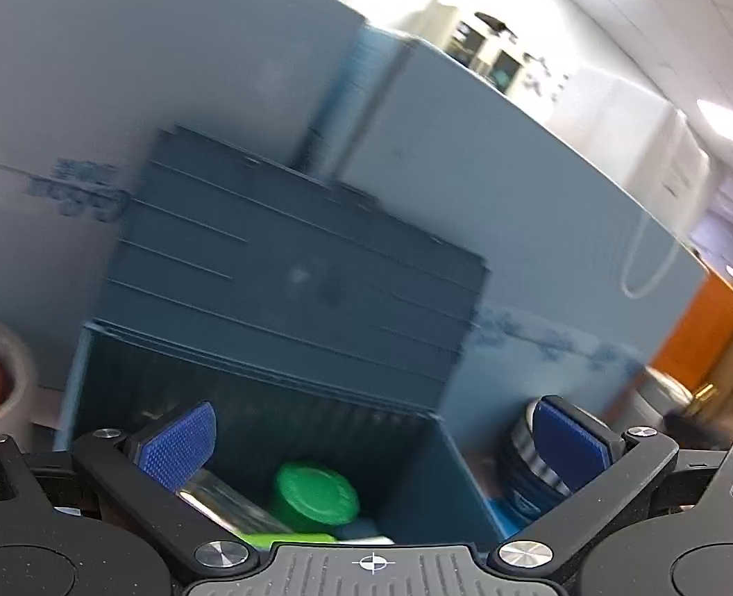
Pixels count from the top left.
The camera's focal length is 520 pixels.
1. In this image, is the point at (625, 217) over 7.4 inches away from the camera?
yes
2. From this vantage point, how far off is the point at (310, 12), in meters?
roughly 0.224 meters
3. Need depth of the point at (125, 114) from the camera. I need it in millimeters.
roughly 216 millimeters
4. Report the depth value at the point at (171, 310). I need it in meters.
roughly 0.232 meters
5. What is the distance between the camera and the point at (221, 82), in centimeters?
roughly 22.7 centimeters
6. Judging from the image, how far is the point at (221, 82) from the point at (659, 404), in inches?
roughly 20.5 inches
